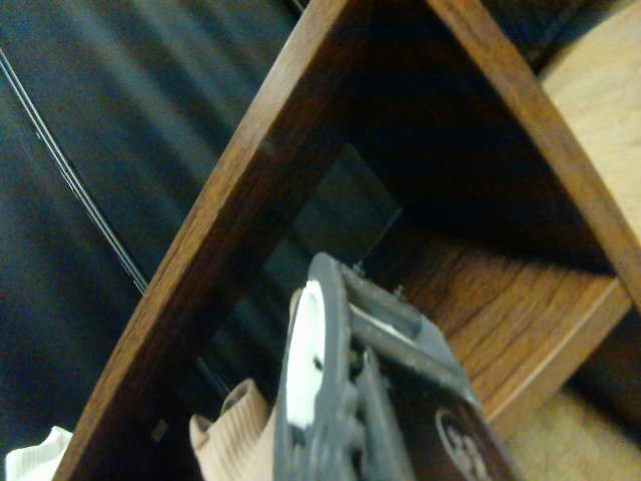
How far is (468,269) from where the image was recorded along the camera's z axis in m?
0.232

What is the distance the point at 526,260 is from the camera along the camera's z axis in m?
0.191
